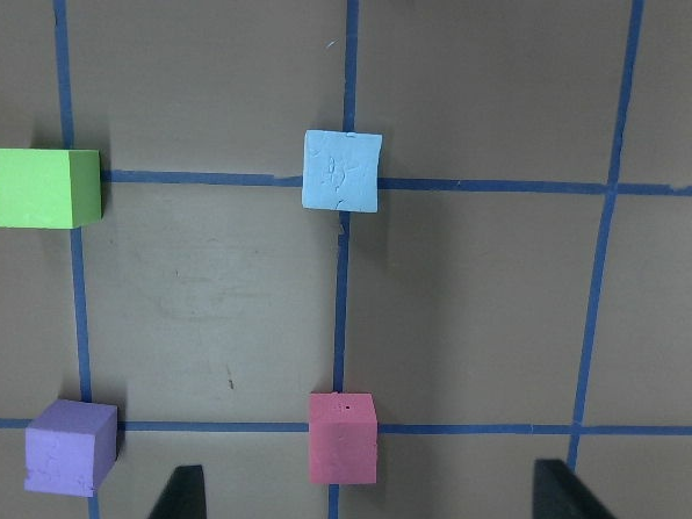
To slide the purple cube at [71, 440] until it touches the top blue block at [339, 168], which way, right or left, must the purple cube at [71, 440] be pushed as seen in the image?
right
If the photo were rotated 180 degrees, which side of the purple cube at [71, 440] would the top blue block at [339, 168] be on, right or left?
left
